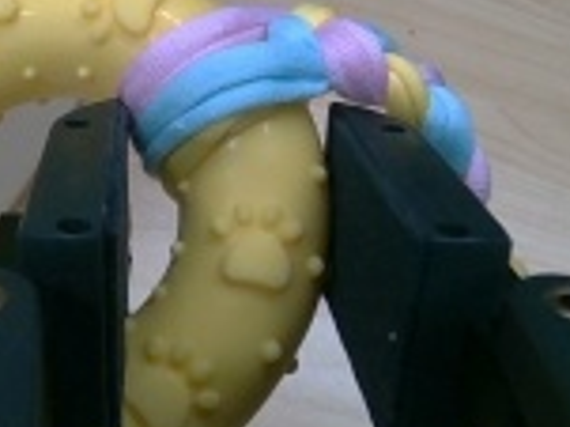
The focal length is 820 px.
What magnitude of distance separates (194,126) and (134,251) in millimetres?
191

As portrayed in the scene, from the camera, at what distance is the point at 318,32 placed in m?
0.10

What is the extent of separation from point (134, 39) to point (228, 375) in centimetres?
4.3

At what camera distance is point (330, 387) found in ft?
0.88

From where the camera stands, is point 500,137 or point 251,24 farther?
point 500,137

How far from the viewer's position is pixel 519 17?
34.6cm

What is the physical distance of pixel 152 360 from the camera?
93mm

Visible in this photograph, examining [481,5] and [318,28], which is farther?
[481,5]

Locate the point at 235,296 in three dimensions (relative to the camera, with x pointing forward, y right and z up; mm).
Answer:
(93, -6, -9)

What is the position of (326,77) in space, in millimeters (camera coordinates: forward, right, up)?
(100, 5, 17)

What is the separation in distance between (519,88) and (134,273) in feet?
0.54

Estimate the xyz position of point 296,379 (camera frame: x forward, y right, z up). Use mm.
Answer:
(268, 2, -52)

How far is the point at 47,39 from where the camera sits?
0.10 m

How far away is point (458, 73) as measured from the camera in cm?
33.0

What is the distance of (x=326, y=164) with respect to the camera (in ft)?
0.33

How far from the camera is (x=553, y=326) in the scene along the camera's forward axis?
71mm

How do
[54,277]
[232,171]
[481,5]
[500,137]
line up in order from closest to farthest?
[54,277] < [232,171] < [500,137] < [481,5]

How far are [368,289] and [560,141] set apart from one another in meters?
0.25

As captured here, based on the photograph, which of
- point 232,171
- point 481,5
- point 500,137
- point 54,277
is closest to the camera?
point 54,277

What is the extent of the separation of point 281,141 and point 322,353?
0.18 metres

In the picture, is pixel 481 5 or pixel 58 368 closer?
pixel 58 368

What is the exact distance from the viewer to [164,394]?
9.2 centimetres
